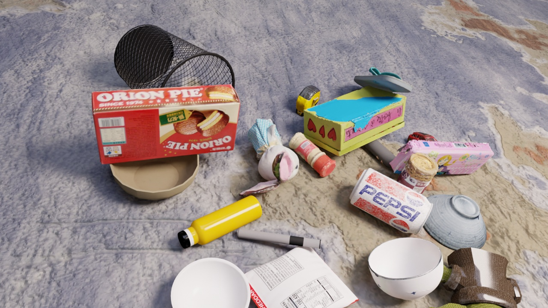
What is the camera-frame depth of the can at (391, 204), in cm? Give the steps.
Edge pixels: (356, 183), (426, 220)
Actual size across the line of sight: about 15.0 cm
Size in pixels = sqrt((426 - 356)^2 + (220 - 183)^2) = 79 px
Focal length: about 390 px
Depth = focal length * actual size / size in pixels = 390 * 15.0 / 79 = 74.1 cm
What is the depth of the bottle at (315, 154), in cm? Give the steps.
Edge pixels: (291, 138), (331, 172)
Actual size across the line of sight: about 11.0 cm
Size in pixels = sqrt((331 - 291)^2 + (172 - 138)^2) = 52 px
Depth = focal length * actual size / size in pixels = 390 * 11.0 / 52 = 82.5 cm
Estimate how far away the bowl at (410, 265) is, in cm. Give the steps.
Edge pixels: (369, 267), (443, 267)
Actual size across the line of sight: about 11.9 cm
Size in pixels = 443 - 369 = 74 px
Depth = focal length * actual size / size in pixels = 390 * 11.9 / 74 = 62.7 cm
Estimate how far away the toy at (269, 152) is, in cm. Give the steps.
Edge pixels: (263, 118), (263, 192)
Actual size across the line of sight: about 14.6 cm
Size in pixels = 192 - 118 = 74 px
Depth = focal length * actual size / size in pixels = 390 * 14.6 / 74 = 76.9 cm
